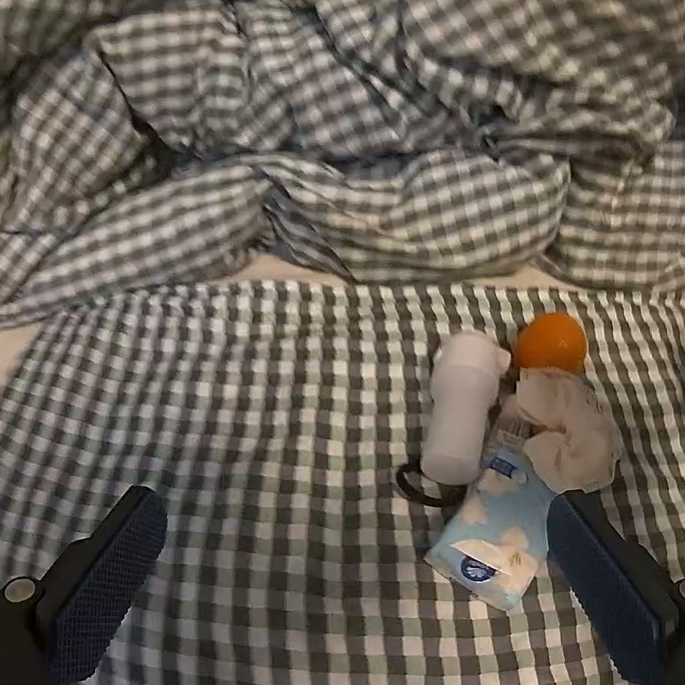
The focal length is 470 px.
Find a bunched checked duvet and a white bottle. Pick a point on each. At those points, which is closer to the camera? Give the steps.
Bunched checked duvet: pixel (336, 92), depth ≈ 30.7 cm
White bottle: pixel (461, 415), depth ≈ 26.1 cm
Comparison: 26.1 < 30.7
Closer: white bottle
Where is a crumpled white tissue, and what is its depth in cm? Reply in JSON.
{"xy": [569, 436], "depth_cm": 23.6}
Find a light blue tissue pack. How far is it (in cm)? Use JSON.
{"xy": [493, 540], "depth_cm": 20.8}
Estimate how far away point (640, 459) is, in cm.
26.5
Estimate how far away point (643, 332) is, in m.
0.33
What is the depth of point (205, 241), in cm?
33.8
